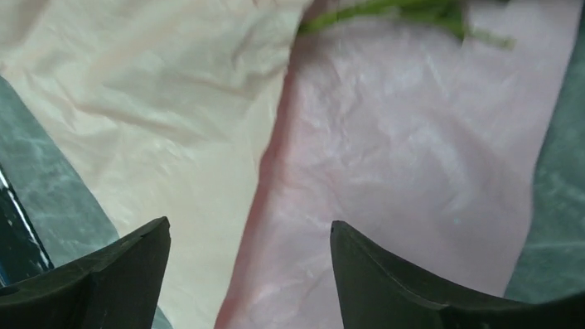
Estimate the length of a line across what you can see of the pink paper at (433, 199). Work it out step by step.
True size ≈ 16.5 cm
Opposite edges: (267, 152), (528, 226)
Apparent size = √((528 - 267)² + (226 - 152)²) = 271 px
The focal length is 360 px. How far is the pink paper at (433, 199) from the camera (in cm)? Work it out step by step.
Depth = focal length · true size / apparent size = 360 · 16.5 / 271 = 21.9 cm
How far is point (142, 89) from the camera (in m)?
0.26
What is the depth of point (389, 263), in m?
0.10
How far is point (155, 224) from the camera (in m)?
0.14
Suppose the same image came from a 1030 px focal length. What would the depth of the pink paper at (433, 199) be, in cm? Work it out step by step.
Depth = focal length · true size / apparent size = 1030 · 16.5 / 271 = 62.7 cm
